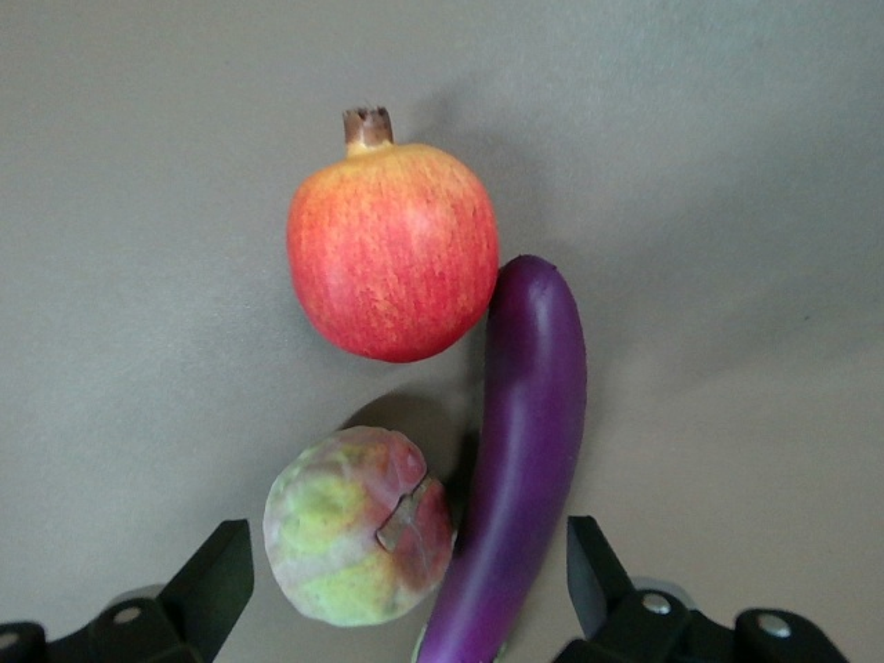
[request] If this image were mirrored left-to-right, would the pomegranate then be to the right or left of the eggplant?
Options: left | right
[reply] right
[request] Which side of the eggplant is its near side to the gripper, left or right, as the camera sees it?
Options: left | right
[reply] left
[request] In a y-up frame laid over the photo, is the y component of the offset vector from the eggplant toward the pomegranate positive or negative?
Options: negative | positive
[reply] positive
[request] If the picture loses rows of pixels from its top, does the eggplant outlast the pomegranate?
Options: no | yes
[reply] yes
